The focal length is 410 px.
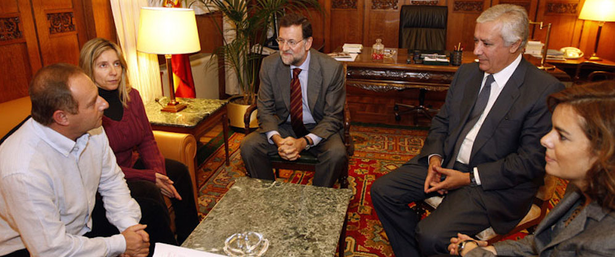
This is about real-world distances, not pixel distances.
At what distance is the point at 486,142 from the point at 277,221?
1097 millimetres

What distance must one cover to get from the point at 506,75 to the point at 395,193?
0.83 m

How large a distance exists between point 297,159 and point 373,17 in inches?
164

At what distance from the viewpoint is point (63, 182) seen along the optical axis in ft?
5.15

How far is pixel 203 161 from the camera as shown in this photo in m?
3.60

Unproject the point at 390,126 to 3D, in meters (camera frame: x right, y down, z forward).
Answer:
(0.92, -0.02, 4.48)

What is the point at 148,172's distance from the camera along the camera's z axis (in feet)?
7.29

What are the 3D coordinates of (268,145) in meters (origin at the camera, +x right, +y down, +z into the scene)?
(-0.26, 0.11, 2.70)

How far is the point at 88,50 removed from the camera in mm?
2188

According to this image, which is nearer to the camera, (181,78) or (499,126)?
(499,126)

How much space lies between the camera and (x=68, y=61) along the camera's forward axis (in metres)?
2.78

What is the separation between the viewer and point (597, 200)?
122cm

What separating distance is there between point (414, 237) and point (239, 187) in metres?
0.96

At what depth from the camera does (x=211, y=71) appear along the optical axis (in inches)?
195

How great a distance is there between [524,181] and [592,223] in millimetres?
719

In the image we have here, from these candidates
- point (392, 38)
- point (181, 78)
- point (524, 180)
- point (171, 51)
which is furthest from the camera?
point (392, 38)

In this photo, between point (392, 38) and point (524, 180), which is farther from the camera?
point (392, 38)

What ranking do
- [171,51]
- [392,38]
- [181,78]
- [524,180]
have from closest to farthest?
1. [524,180]
2. [171,51]
3. [181,78]
4. [392,38]

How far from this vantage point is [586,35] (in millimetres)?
5703

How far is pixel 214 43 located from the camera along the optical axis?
4969mm

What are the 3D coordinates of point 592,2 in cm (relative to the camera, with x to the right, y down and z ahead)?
(351, -155, 501)

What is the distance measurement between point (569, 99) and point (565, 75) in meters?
2.72

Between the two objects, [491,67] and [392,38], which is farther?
[392,38]
